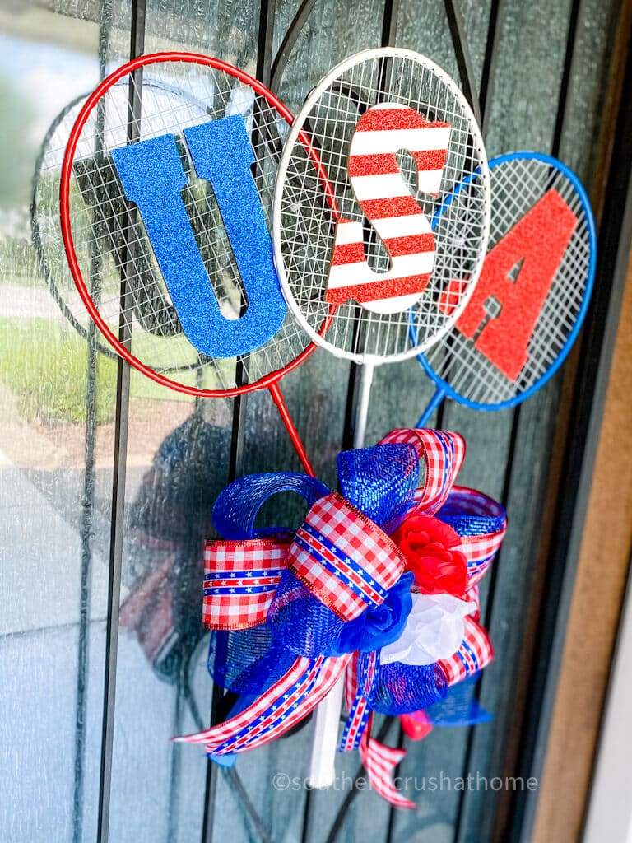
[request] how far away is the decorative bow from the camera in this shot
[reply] 89.3 centimetres
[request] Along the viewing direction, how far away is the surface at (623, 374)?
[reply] 120.8 centimetres
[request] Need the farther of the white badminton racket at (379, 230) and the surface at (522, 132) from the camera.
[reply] the surface at (522, 132)
